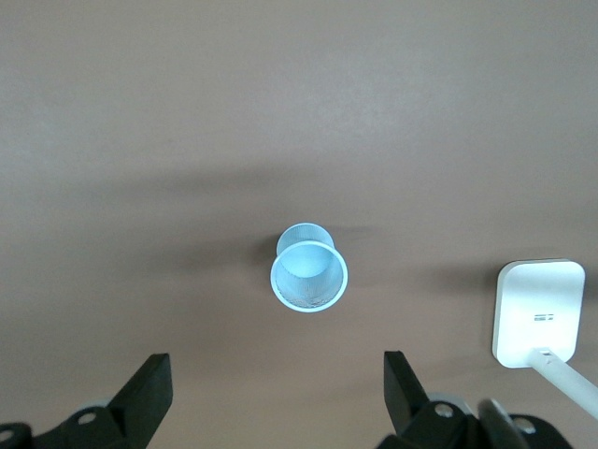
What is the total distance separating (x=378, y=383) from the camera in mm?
566

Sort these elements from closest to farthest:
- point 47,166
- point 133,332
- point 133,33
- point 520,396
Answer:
1. point 133,33
2. point 47,166
3. point 133,332
4. point 520,396

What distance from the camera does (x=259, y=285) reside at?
0.52 m

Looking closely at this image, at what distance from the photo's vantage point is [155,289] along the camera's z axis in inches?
20.59

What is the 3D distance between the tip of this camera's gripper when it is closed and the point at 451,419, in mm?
83

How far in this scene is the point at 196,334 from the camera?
1.776 feet

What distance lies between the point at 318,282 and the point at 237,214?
14.4 centimetres

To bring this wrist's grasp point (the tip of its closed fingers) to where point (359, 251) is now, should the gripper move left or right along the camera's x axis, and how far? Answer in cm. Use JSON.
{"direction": "right", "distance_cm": 9.3}

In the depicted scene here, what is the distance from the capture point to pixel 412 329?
0.54 meters

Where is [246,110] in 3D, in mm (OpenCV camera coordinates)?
(-71, -149, 467)

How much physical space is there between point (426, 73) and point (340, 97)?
11.4 cm

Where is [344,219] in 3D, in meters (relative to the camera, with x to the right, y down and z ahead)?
(0.060, -0.009, 0.503)

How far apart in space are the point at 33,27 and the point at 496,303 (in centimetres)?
72.0

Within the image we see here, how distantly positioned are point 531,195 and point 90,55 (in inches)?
24.07

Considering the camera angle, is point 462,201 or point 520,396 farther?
point 520,396

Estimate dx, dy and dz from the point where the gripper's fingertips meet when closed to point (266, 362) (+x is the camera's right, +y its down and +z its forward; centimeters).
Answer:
(-4.2, 15.0, 39.0)

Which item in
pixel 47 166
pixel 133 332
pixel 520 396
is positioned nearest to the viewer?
pixel 47 166

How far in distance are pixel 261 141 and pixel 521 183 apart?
361 mm

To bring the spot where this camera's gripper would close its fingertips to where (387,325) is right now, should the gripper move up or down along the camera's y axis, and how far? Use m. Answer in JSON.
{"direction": "down", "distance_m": 0.090}

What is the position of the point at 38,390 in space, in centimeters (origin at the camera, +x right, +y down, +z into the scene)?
(-41.0, 25.7, 56.0)

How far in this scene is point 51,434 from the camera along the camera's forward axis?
0.10 m

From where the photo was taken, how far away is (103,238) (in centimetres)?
50.5

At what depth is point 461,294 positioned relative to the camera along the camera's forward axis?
53.2 centimetres

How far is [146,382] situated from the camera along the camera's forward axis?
126 mm

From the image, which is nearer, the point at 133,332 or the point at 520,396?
the point at 133,332

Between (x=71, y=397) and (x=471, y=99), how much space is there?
0.73m

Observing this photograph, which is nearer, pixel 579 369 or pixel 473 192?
pixel 473 192
